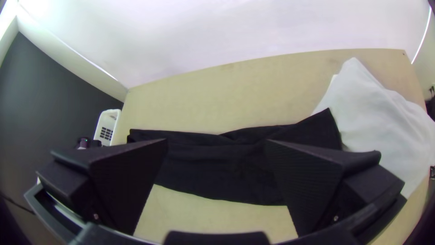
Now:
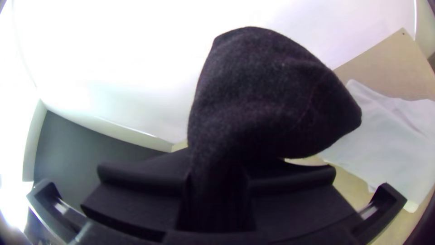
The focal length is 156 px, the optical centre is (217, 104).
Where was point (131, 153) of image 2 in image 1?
[85, 94]
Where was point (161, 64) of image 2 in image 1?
out of view
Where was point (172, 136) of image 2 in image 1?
[132, 81]
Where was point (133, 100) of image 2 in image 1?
[107, 25]
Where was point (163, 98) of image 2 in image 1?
[138, 29]
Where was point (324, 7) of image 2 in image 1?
out of view
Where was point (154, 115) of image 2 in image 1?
[121, 49]
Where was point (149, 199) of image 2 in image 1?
on the gripper
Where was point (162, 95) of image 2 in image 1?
[139, 24]
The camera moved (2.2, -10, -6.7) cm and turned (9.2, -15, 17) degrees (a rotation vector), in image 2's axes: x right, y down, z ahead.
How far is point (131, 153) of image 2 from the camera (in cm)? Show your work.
In image 1: (85, 94)
Lens distortion: too large to triangulate
Depth by eye ≈ 151.0 cm
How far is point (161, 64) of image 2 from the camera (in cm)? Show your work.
In image 1: out of view, so can't triangulate
Depth by eye ≈ 50.3 cm
